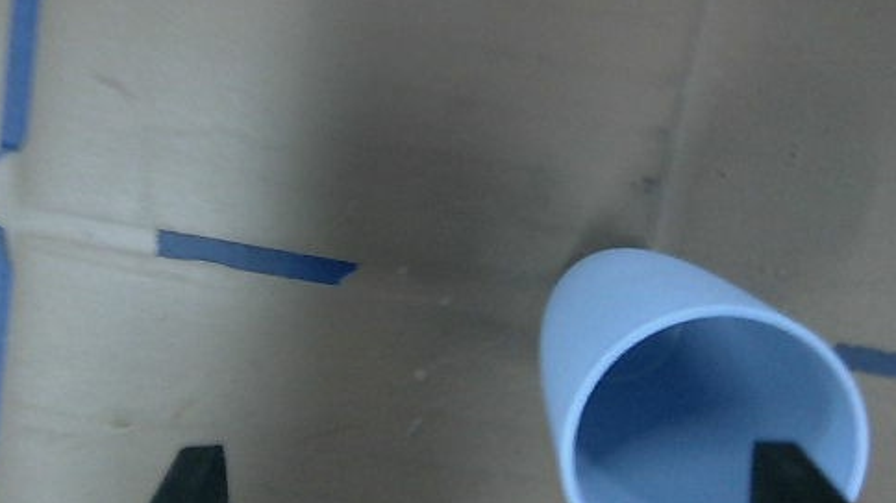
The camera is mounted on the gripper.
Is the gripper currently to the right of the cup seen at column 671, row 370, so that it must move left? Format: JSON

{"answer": false}

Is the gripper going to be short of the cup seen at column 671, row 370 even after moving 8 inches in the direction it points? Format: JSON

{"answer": false}

